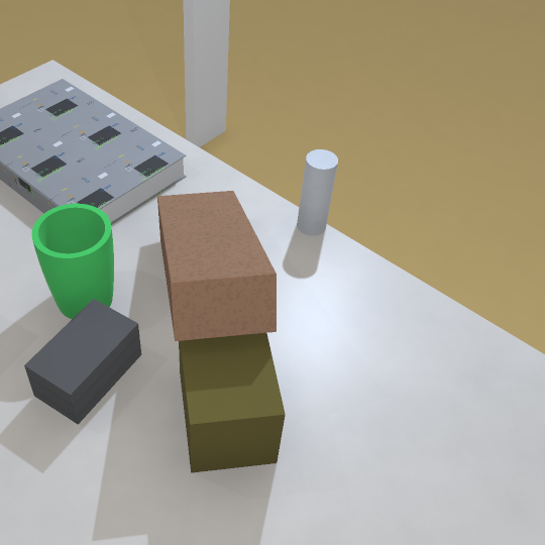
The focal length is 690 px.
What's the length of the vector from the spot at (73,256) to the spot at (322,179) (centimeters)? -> 20.3
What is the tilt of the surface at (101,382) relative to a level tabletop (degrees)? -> 90
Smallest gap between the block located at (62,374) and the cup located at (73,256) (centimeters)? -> 0.7
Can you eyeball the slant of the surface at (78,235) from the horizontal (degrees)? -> 87
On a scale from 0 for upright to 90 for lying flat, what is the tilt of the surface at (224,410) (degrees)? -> 90
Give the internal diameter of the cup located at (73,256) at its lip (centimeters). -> 4.6
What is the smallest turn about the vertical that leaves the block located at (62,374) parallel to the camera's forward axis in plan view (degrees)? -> 26
